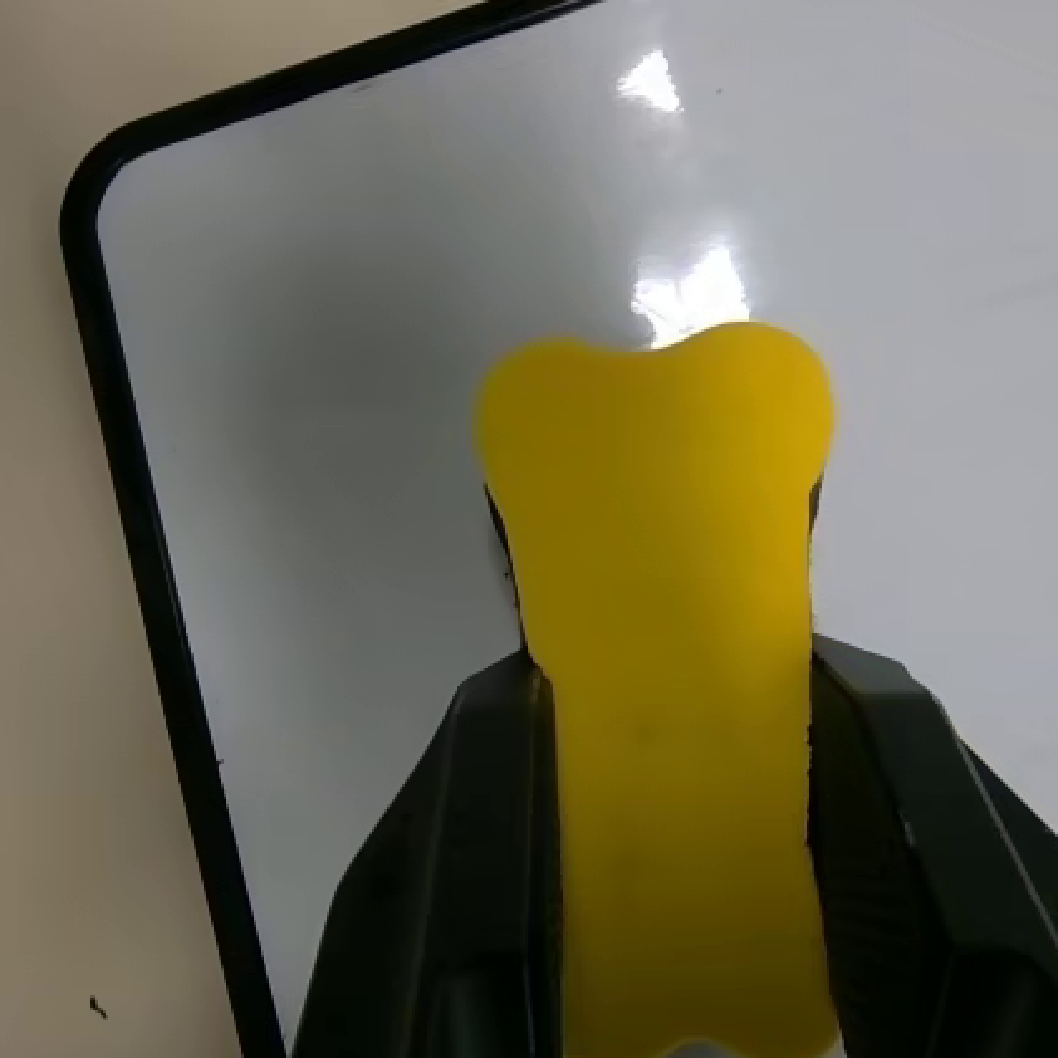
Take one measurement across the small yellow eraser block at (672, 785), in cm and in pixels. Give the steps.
Real size ~ 6.1 cm
Opposite edges: (652, 354), (685, 1042)
Size in pixels = sqrt((685 - 652)**2 + (1042 - 354)**2) = 689 px
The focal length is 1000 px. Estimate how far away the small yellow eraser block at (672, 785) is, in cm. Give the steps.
Depth = focal length * real size / size in pixels = 1000 * 6.1 / 689 = 8.9 cm
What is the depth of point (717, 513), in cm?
8.9
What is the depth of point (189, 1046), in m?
0.108
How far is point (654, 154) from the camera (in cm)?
11.7
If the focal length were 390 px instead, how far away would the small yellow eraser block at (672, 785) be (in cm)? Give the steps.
Depth = focal length * real size / size in pixels = 390 * 6.1 / 689 = 3.5 cm
